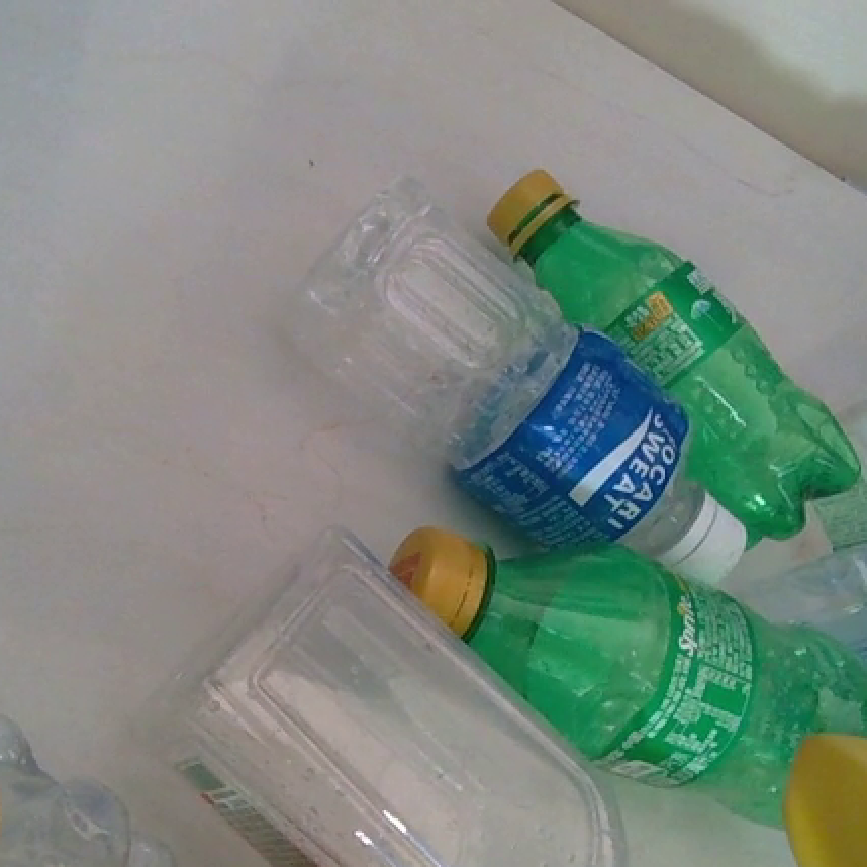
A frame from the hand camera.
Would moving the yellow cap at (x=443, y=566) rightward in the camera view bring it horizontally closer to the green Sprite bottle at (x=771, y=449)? yes
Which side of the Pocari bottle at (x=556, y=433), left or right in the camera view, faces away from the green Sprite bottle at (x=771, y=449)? left
